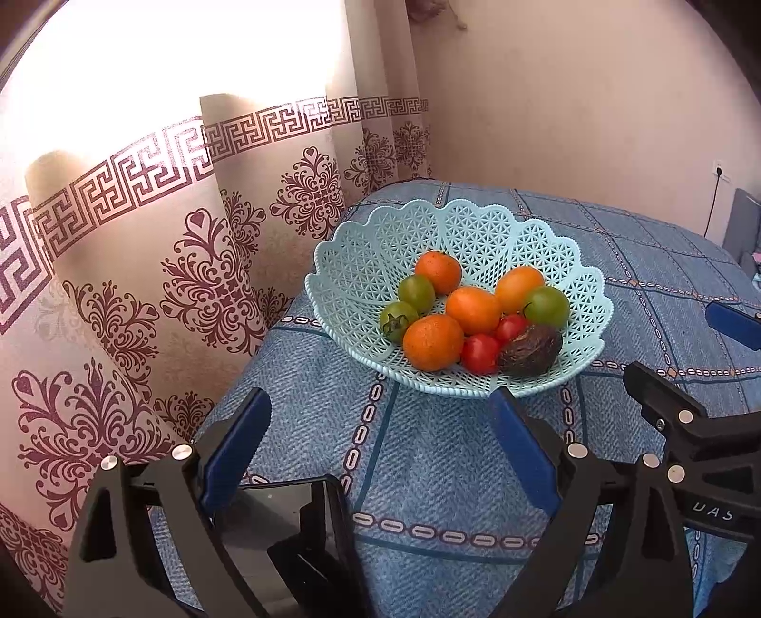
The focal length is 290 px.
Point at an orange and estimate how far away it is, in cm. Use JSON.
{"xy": [434, 340], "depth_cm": 17.0}
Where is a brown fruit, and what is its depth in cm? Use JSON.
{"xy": [532, 352], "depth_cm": 14.2}
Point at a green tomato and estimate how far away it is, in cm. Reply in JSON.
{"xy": [545, 305], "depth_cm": 17.6}
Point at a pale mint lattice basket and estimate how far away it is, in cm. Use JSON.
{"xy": [360, 266], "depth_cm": 24.9}
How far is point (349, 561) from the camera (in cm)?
10.2
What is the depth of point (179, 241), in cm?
17.7
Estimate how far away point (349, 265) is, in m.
0.240
